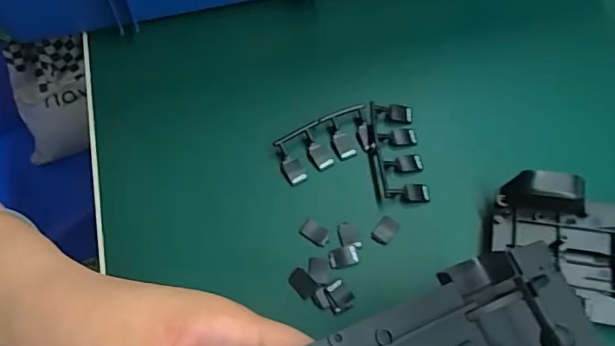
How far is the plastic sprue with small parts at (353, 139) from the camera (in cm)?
29.8
